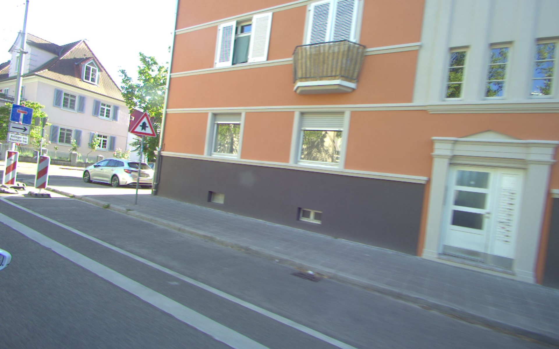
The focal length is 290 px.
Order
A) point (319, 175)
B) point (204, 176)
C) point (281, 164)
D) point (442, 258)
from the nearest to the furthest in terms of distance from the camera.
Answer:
point (442, 258) < point (319, 175) < point (281, 164) < point (204, 176)

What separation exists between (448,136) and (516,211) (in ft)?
6.63

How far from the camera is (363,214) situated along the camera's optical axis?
7423 mm

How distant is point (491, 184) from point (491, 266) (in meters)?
1.69

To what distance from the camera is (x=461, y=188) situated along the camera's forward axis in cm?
659

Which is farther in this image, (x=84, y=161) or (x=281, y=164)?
(x=84, y=161)

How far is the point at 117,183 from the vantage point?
13827mm

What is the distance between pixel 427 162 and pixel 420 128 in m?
0.80

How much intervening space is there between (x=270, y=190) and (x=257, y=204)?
0.63 m

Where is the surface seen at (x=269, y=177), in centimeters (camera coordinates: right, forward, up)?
(-35, 900, 14)

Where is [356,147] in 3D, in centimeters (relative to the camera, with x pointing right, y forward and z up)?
(200, 763, 88)

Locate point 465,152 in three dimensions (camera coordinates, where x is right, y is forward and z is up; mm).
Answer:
(4083, 6339, 639)

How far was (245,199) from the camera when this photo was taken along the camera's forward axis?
9.43 metres

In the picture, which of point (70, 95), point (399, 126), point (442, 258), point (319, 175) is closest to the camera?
point (442, 258)

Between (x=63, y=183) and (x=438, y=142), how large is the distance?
15.7 m

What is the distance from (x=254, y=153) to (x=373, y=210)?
13.6 ft

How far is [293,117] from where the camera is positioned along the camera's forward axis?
8.70 metres

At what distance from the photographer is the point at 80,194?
10320 mm

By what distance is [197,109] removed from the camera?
35.4ft

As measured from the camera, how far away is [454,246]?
6603 millimetres

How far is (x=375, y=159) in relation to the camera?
290 inches

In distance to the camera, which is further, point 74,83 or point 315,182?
point 74,83

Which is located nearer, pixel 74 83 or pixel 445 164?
pixel 445 164
